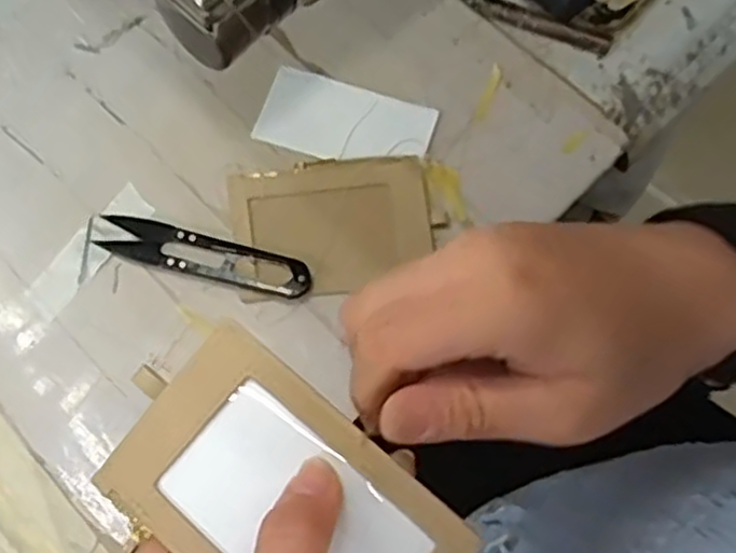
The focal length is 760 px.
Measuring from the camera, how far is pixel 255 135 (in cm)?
44.7

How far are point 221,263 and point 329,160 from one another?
0.086 meters

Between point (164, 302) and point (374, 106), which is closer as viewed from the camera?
point (164, 302)

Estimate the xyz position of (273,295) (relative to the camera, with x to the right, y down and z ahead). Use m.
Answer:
(-0.053, 0.011, 0.415)

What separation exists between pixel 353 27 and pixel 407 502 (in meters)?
0.322

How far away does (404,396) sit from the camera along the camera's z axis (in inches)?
9.59

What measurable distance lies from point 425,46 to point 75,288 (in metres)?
0.253

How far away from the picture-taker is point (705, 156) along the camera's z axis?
1.473 metres

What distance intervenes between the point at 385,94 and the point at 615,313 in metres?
0.261

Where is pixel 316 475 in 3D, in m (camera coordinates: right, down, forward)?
(-0.016, 0.063, 0.235)

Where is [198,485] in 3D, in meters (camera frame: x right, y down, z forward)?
(-0.056, 0.069, 0.243)

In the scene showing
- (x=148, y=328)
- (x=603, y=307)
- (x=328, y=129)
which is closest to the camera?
(x=603, y=307)

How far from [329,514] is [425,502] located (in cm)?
3.4

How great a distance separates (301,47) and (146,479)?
12.00 inches

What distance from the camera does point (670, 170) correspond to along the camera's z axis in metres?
1.505

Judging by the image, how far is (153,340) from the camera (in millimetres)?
400

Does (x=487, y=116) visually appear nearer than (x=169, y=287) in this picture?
No

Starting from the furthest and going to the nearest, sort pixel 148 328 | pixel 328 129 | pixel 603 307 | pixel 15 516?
pixel 328 129 → pixel 148 328 → pixel 15 516 → pixel 603 307

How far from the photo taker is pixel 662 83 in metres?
0.496

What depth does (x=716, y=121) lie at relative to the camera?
1435 mm

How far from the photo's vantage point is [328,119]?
45.4 centimetres

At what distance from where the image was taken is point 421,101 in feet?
1.516

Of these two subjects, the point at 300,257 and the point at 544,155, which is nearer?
the point at 300,257
